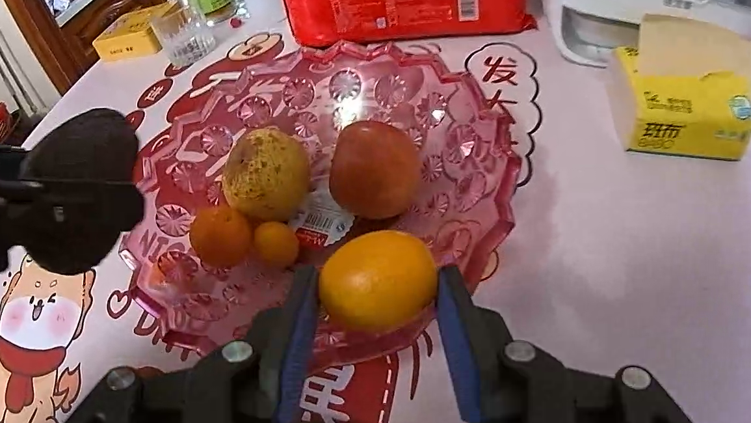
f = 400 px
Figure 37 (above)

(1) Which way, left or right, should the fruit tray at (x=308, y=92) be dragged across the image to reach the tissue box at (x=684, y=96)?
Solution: right
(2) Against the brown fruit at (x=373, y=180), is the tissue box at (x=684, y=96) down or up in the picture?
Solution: up
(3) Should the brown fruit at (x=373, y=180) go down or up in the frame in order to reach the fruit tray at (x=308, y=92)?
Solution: up
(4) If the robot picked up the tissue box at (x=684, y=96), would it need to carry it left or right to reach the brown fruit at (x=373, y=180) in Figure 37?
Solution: left
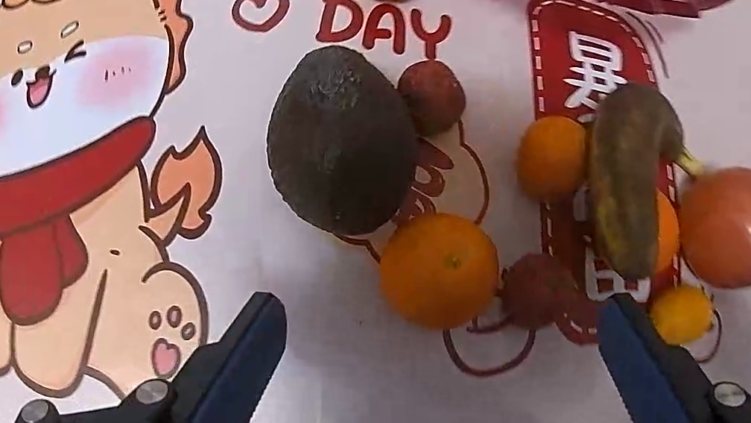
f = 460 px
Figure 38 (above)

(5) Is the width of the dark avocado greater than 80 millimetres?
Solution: no
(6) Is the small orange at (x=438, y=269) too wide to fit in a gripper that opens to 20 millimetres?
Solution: yes
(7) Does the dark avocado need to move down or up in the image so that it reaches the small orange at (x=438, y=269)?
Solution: down
